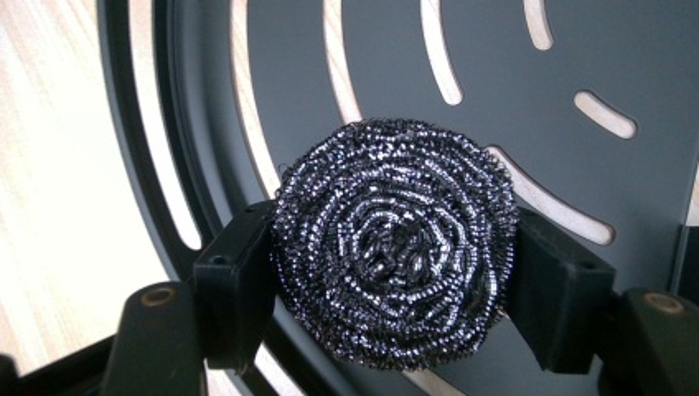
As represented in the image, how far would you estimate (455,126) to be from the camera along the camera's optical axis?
0.141 meters

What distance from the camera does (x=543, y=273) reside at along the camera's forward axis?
71 mm

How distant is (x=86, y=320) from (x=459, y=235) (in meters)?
0.162

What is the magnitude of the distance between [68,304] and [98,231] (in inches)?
1.31

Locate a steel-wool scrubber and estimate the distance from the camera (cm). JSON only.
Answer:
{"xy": [396, 248], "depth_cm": 7.0}

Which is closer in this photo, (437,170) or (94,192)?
(437,170)

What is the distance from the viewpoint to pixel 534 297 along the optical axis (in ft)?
0.241

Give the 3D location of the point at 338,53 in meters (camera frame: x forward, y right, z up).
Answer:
(0.147, -0.004, 0.059)

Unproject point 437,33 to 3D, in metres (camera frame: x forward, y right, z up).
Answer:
(0.144, 0.036, 0.066)

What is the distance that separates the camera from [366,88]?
0.477 feet

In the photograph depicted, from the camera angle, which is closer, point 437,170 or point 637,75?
point 437,170

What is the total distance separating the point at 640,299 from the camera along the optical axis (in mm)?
61

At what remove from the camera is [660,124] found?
5.26 inches

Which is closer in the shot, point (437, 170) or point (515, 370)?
point (437, 170)

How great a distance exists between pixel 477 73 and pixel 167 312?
134mm

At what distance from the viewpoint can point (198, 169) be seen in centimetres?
14.6

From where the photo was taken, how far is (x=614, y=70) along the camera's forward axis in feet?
0.448

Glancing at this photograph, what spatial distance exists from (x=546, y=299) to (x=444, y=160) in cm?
3.4
